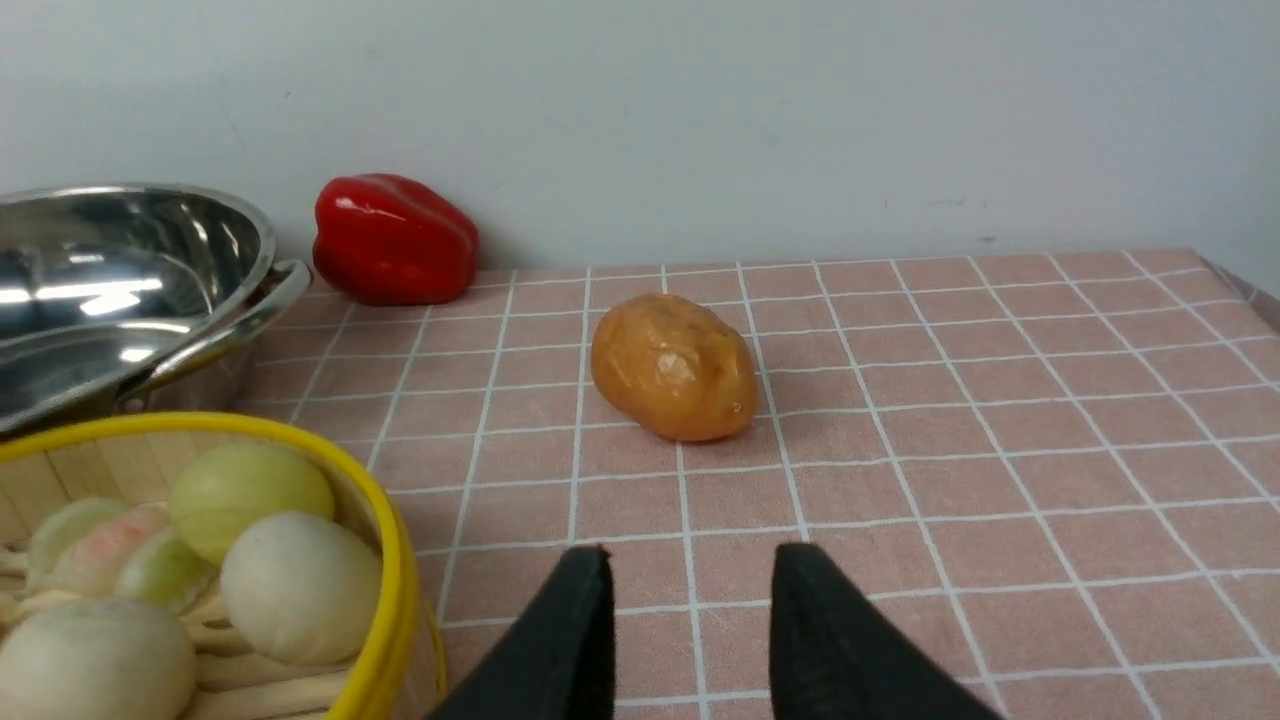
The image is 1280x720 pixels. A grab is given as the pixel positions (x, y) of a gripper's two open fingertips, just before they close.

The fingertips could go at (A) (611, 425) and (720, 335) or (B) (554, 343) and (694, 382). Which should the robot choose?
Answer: A

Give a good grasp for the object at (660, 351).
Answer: [[574, 382], [765, 364]]

